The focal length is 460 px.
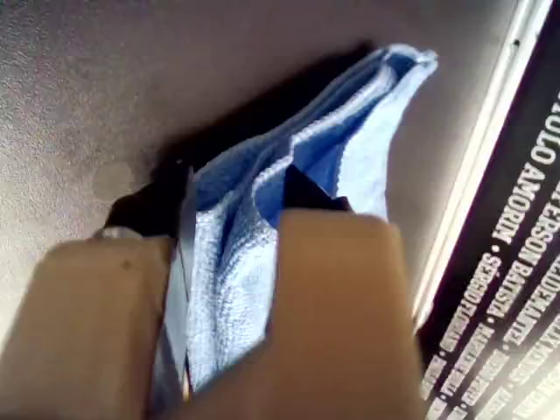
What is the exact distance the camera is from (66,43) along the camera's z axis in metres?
0.164

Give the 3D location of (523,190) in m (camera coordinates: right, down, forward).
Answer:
(0.352, -0.036, 0.614)

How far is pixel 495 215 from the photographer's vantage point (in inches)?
26.33

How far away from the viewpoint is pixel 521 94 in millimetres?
531

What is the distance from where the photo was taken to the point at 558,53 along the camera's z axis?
48.6cm

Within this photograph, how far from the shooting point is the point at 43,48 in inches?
6.28

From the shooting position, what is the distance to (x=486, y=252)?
723 mm

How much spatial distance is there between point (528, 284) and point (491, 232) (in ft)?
0.353

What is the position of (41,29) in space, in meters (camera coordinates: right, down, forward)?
(-0.076, -0.064, 0.156)

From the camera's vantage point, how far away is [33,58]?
0.159 meters

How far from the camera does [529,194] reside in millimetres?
612

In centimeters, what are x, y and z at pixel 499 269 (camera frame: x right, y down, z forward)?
(37.7, 8.4, 72.8)

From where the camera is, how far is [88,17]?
0.538 ft
